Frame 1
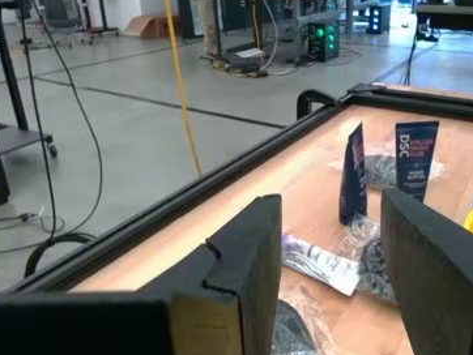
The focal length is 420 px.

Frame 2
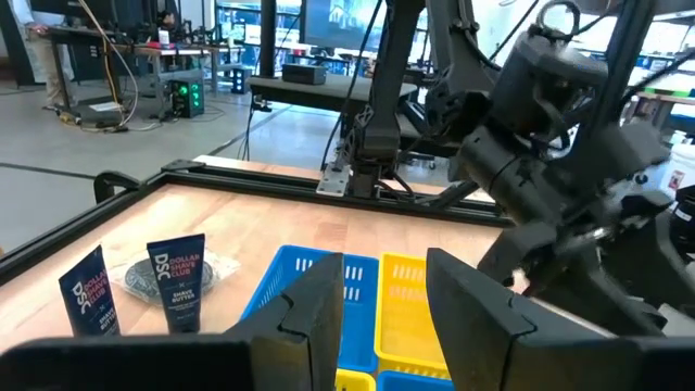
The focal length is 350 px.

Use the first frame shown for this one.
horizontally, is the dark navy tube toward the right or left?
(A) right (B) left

A

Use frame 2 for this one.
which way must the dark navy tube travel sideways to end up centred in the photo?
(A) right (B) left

A

